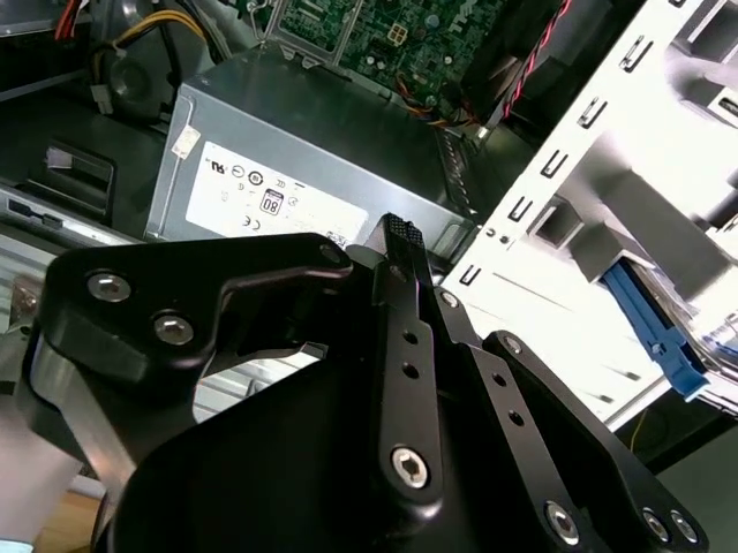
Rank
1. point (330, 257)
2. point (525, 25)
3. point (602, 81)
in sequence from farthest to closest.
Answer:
point (525, 25), point (602, 81), point (330, 257)

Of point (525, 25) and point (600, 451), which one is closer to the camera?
point (600, 451)

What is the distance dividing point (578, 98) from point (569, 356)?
1.170ft

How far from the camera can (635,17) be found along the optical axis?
14.9cm

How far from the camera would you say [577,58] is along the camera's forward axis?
0.169m

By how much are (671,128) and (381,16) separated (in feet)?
0.736

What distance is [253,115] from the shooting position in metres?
0.190

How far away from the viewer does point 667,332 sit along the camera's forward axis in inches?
11.26

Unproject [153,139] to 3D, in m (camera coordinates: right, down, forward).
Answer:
(-0.158, -0.100, 0.336)

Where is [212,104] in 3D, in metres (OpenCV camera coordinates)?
(-0.064, -0.070, 0.187)

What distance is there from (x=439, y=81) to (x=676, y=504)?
28.3cm

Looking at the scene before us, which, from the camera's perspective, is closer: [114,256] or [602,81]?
[114,256]

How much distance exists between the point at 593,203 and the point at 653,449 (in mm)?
1842

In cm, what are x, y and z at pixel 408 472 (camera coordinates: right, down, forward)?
(0.6, 2.8, 6.4)

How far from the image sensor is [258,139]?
0.639ft

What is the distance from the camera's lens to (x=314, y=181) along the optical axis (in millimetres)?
204

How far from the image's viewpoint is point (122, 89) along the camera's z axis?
12.95 inches

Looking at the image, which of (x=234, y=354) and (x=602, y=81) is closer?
(x=234, y=354)

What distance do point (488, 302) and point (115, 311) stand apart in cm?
39.2

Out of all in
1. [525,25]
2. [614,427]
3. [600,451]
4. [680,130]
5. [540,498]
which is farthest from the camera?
[614,427]

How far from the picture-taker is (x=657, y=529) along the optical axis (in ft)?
0.250

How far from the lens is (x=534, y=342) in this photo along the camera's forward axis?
454mm

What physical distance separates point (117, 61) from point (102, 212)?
167 mm
